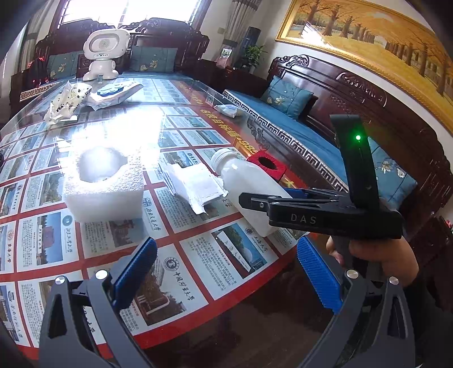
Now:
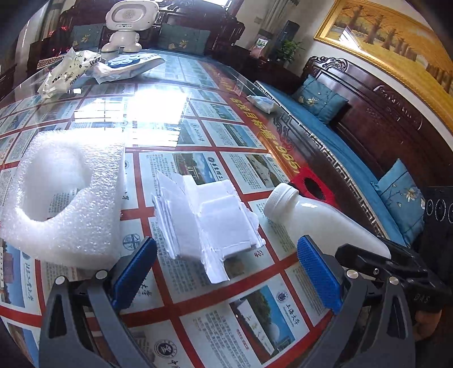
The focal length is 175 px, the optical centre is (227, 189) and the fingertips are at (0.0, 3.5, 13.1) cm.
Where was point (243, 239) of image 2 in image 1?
[214, 192]
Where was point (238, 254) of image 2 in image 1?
[212, 202]
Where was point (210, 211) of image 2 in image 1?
[192, 180]
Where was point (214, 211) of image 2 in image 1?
[194, 179]
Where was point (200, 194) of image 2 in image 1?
[184, 172]
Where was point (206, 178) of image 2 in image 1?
[187, 165]
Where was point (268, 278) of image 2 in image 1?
[236, 219]
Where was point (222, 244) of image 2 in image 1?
[201, 196]
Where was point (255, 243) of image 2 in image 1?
[222, 194]
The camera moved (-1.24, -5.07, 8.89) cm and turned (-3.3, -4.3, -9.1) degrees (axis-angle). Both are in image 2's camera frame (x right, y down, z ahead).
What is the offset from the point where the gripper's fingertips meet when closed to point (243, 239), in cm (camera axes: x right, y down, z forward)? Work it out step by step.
Match in image 1: (214, 192)
Lens distortion: small
Corrected for the turn = (214, 192) rotated by (3.3, 4.3, 9.1) degrees = (228, 181)
Parallax in y = 181 − 239 = -58 px
Pixels from centre = 181 − 189 = -8 px
Depth = (focal length × move down − pixels from centre × move ahead) ÷ parallax = (175 × (-5.07) − (-8) × 8.89) ÷ (-58) = (-887.25 − (-71.12)) ÷ (-58) = -816.13 ÷ (-58) = 14.1 cm
Right of the camera ≈ 1.3 cm
Down from the camera ≈ 4.2 cm
From the fingertips = (right, down, depth) − fingertips = (1.3, 4.2, 14.1) − (0.0, 3.5, 13.1) = (1.3, 0.7, 1.0) cm
If I closed now, would that point be between the fingertips? maybe
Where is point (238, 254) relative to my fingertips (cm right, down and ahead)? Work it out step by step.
Match in image 1: (212, 202)
Lens distortion: small
Corrected for the turn = (212, 202) rotated by (3.3, 4.3, 9.1) degrees = (224, 190)
Parallax in y = 190 − 254 = -64 px
Pixels from centre = 190 − 189 = 1 px
Depth = (focal length × move down − pixels from centre × move ahead) ÷ parallax = (175 × (-5.07) − 1 × 8.89) ÷ (-64) = (-887.25 − 8.89) ÷ (-64) = -896.14 ÷ (-64) = 14.0 cm
Right of the camera ≈ 0.9 cm
Down from the camera ≈ 5.5 cm
From the fingertips = (right, down, depth) − fingertips = (0.9, 5.5, 14.0) − (0.0, 3.5, 13.1) = (0.9, 2.0, 0.9) cm
If I closed now, would that point be between the fingertips? no
